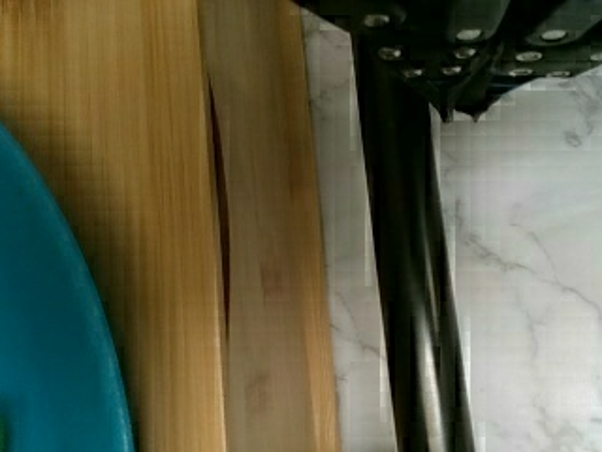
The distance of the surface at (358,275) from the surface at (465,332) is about 4.7 cm.
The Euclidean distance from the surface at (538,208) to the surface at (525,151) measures 2.2 cm.
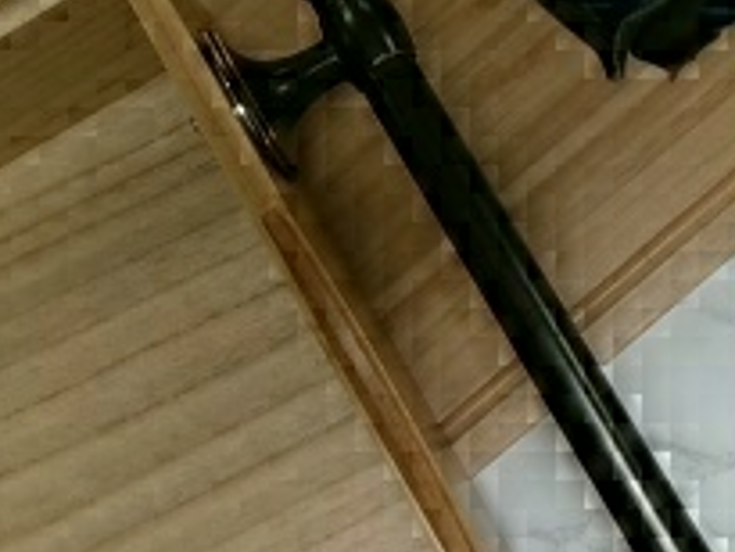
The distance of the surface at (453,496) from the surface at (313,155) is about 15.6 cm.
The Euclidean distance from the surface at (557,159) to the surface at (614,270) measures 4.9 cm.
